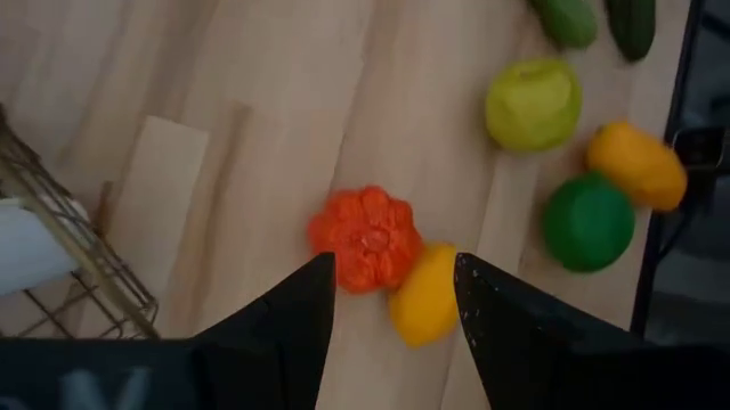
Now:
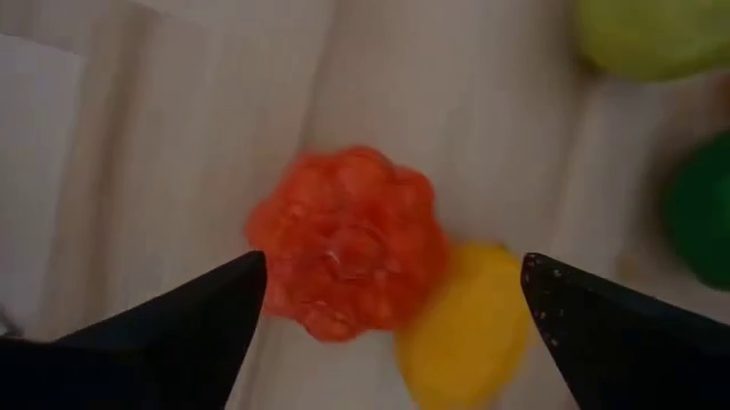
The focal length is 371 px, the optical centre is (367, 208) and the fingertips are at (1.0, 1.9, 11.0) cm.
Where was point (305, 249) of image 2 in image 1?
[347, 239]
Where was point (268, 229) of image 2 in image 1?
[327, 229]
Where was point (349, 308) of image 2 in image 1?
[371, 269]
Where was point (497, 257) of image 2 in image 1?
[447, 249]
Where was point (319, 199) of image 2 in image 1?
[354, 213]
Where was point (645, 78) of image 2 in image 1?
[525, 150]
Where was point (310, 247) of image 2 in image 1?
[349, 238]
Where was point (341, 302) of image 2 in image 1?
[367, 266]
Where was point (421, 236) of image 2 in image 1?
[406, 234]
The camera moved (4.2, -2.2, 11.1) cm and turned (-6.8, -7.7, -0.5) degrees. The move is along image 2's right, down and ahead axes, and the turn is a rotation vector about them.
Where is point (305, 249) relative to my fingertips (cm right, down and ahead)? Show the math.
In image 1: (347, 239)
Lens distortion: small
With the camera's turn undone = (347, 239) rotated by (6.8, 7.7, 0.5) degrees = (397, 195)
Disparity in x = 397 − 305 = 92 px
Pixels from centre = 397 − 367 = 30 px
Depth = (focal length × move right − pixels from centre × move ahead) / disparity = (371 × 4.2 − 30 × 11.1) / 92 = (1558.2 − 333) / 92 = 1225.2 / 92 = 13.3 cm
Right of the camera = (x − centre x) × depth / focal length = (305 − 367) × 13.3 / 371 = -2.2 cm
Down from the camera = (y − centre y) × depth / focal length = (249 − 208) × 13.3 / 371 = 1.5 cm
From the fingertips = (right, down, depth) − fingertips = (-2.2, 1.5, 13.3) − (1.0, 1.9, 11.0) = (-3.2, -0.4, 2.3) cm
Would closing now pinch that exact spot? no
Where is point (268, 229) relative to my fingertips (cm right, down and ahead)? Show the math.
In image 1: (327, 229)
Lens distortion: small
With the camera's turn undone = (327, 229) rotated by (6.8, 7.7, 0.5) degrees = (377, 185)
Disparity in x = 377 − 268 = 109 px
Pixels from centre = 377 − 367 = 10 px
Depth = (focal length × move right − pixels from centre × move ahead) / disparity = (371 × 4.2 − 10 × 11.1) / 109 = (1558.2 − 111) / 109 = 1447.2 / 109 = 13.3 cm
Right of the camera = (x − centre x) × depth / focal length = (268 − 367) × 13.3 / 371 = -3.5 cm
Down from the camera = (y − centre y) × depth / focal length = (229 − 208) × 13.3 / 371 = 0.8 cm
From the fingertips = (right, down, depth) − fingertips = (-3.5, 0.8, 13.3) − (1.0, 1.9, 11.0) = (-4.5, -1.1, 2.3) cm
Would closing now pinch that exact spot? no
